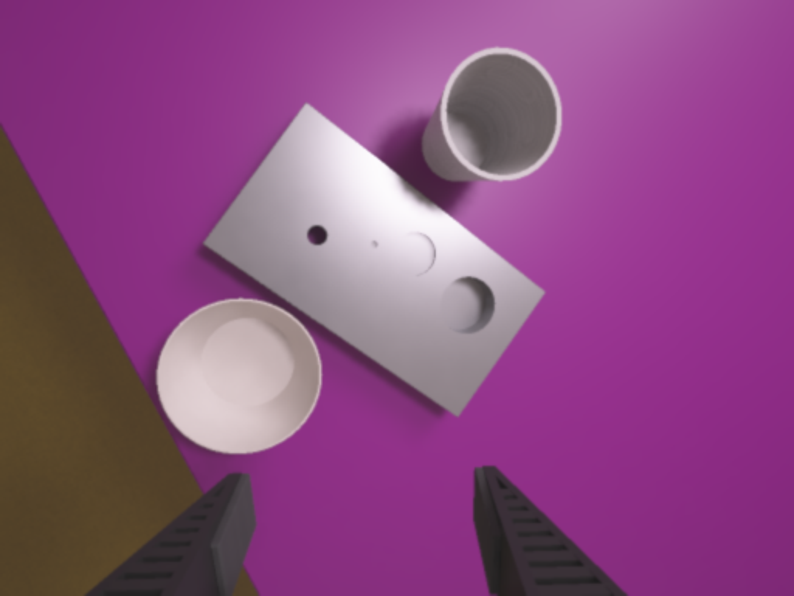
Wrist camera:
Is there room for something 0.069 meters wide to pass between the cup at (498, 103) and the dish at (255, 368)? Yes
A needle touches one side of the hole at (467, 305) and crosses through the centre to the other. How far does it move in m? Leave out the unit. 0.042
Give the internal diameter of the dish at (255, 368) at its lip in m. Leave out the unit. 0.098
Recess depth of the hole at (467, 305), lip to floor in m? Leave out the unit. 0.020
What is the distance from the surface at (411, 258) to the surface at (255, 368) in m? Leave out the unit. 0.138
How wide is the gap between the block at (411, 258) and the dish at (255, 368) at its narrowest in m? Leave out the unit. 0.010
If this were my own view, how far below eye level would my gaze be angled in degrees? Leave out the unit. 77
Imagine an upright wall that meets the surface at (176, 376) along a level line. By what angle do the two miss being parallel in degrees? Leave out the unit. 22
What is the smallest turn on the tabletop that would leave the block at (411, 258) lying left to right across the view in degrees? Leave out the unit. 36
